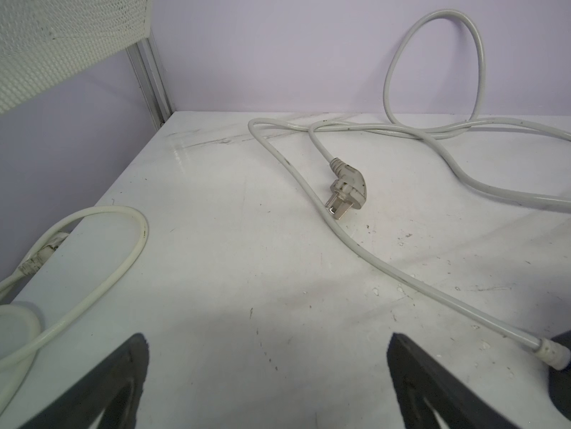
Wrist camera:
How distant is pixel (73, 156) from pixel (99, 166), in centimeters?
3.7
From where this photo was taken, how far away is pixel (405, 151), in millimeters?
310
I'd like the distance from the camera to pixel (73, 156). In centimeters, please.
28.2
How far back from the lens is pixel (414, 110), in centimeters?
39.6
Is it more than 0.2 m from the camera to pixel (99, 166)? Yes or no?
Yes
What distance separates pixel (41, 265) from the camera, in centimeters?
23.3
